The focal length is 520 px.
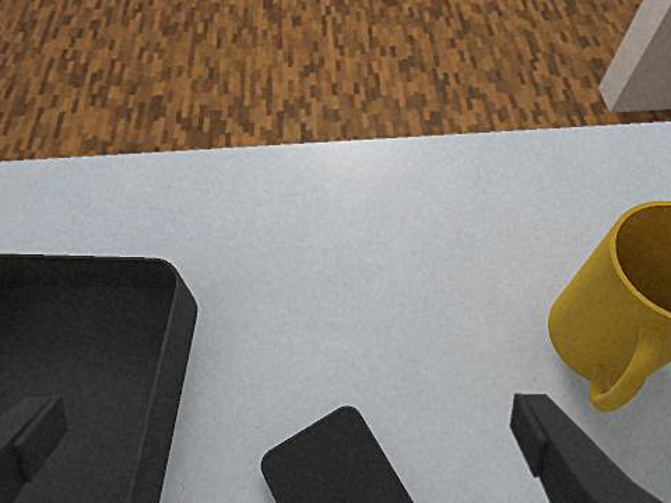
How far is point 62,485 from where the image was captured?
322 mm

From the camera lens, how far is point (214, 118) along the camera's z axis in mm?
1739

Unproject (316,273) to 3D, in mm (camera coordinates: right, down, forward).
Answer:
(-14, 16, 393)

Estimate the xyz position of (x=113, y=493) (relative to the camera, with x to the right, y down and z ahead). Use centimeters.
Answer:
(-13.3, 14.5, 31.8)

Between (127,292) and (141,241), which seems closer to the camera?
(127,292)

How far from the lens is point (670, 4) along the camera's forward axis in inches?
53.56

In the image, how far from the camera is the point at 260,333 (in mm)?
370

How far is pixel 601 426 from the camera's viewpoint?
329 mm

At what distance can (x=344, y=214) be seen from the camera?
1.377 ft

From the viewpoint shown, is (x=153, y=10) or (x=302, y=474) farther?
(x=153, y=10)

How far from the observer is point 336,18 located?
1.985 metres

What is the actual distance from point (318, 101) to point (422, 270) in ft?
4.833

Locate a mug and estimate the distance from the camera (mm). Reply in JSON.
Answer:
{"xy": [670, 274], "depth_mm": 328}

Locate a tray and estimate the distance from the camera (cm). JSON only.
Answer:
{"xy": [69, 352], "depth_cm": 36.5}

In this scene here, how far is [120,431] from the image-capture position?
337 millimetres

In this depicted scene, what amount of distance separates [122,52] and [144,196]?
68.63 inches

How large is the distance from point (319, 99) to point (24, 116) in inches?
38.53

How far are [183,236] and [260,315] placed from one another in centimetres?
9.4

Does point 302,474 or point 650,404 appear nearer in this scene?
point 302,474
